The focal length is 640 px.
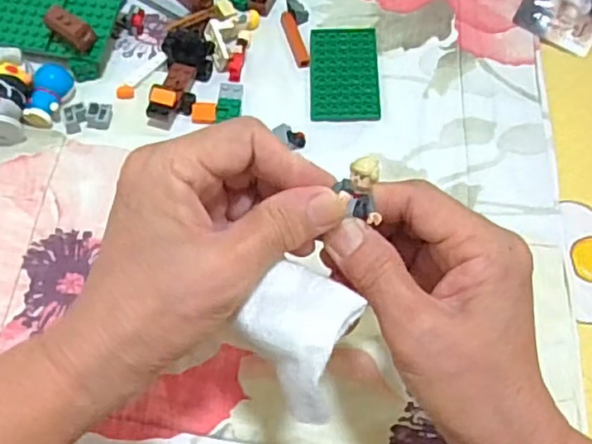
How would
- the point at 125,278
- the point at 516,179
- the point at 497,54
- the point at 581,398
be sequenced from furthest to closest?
the point at 497,54 > the point at 516,179 > the point at 581,398 > the point at 125,278

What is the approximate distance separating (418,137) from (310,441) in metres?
0.21

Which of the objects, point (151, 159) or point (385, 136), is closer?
point (151, 159)

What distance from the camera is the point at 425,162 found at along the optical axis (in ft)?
1.38

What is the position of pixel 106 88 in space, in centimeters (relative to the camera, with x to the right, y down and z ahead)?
(-13.2, -9.3, 44.4)

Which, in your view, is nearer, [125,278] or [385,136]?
[125,278]

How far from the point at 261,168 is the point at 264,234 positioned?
29mm

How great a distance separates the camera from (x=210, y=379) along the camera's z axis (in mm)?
358

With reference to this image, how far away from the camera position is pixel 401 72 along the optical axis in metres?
0.45

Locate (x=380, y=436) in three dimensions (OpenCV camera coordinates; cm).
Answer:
(4.6, 11.7, 34.9)

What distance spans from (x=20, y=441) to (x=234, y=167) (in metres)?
0.13

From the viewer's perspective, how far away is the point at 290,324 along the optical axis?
0.24 metres

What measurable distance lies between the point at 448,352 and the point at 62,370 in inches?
5.63

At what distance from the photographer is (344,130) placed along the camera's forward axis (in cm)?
43.4

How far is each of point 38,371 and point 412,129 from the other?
0.29 meters

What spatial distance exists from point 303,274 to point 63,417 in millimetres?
108

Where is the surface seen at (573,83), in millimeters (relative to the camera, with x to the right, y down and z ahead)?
(198, -99, 458)

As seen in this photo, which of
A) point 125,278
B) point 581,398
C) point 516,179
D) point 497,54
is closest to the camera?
point 125,278

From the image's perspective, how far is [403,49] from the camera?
46.6 centimetres

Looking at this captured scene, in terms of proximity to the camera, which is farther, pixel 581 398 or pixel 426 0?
pixel 426 0

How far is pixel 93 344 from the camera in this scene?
0.23 meters

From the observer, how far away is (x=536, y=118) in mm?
439

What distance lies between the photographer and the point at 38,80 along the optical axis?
1.410ft
